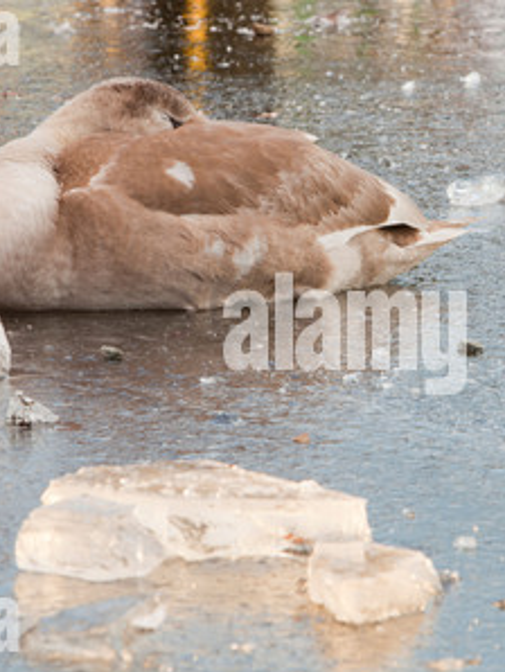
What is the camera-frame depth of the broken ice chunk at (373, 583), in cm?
304.5
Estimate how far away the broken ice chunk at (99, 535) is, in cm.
320.7
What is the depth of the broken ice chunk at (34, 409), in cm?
415.6
